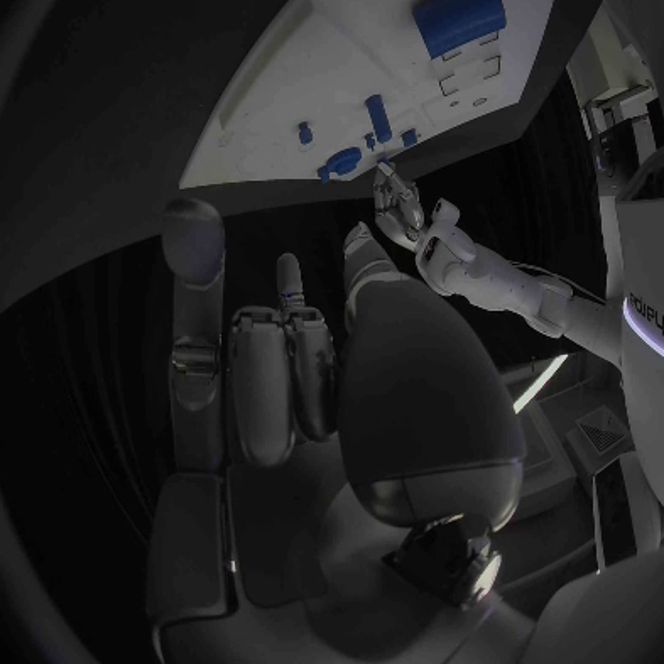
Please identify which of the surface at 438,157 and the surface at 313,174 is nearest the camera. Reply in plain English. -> Weighing the surface at 438,157 against the surface at 313,174 for camera distance, the nearer is the surface at 313,174.
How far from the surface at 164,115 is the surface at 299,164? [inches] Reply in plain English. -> Going straight from the surface at 299,164 to the surface at 164,115 covers 9 inches.
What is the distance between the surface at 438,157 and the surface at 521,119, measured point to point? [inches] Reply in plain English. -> The Euclidean distance from the surface at 438,157 to the surface at 521,119 measures 10 inches.
